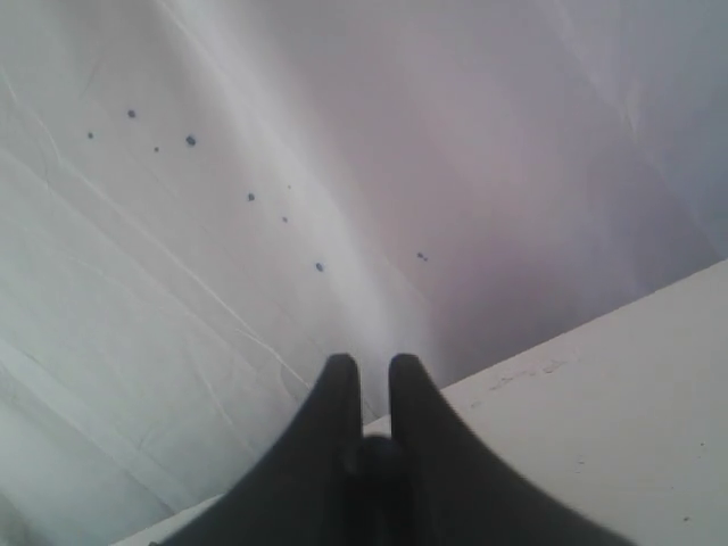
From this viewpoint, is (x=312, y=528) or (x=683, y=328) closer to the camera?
(x=312, y=528)

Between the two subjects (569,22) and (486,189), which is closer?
(569,22)

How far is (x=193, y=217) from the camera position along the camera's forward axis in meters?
0.62

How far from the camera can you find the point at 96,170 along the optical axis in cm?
62.3

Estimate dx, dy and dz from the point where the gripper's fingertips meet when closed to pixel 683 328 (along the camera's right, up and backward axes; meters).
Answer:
(0.217, -0.021, -0.267)

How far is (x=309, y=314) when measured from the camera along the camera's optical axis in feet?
2.13

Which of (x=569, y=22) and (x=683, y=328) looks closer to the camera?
(x=683, y=328)

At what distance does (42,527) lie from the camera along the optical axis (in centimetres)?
104.4

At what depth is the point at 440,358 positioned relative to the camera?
62.8 centimetres

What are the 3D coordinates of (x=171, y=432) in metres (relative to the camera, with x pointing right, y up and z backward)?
(-0.278, -0.266, -0.816)

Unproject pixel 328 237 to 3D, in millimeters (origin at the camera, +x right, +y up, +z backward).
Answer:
(-37, 12, -590)

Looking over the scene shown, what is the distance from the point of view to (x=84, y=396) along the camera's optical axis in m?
0.82

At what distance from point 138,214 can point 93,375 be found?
294 mm

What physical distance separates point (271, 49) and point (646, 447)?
423 mm

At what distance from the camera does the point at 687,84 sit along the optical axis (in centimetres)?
43.7

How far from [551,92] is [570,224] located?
0.12 meters

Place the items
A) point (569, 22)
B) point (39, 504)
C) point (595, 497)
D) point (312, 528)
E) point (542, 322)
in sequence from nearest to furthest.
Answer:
point (312, 528) < point (595, 497) < point (569, 22) < point (542, 322) < point (39, 504)

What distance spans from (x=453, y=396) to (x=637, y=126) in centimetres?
27.9

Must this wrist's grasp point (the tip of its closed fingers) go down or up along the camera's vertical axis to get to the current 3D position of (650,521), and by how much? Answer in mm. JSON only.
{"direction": "down", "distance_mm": 111}

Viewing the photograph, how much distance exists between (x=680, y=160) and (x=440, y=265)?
0.23 m

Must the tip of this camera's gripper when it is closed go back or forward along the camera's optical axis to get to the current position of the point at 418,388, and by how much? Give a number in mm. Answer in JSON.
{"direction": "back", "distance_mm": 22}

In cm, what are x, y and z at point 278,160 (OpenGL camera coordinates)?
(-8.6, 8.8, -56.2)

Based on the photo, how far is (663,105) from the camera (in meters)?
0.45

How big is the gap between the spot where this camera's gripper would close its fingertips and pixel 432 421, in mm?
34

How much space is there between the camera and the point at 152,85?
0.56 m

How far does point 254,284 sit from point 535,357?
32.8 cm

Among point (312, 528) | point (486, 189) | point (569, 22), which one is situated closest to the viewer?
point (312, 528)
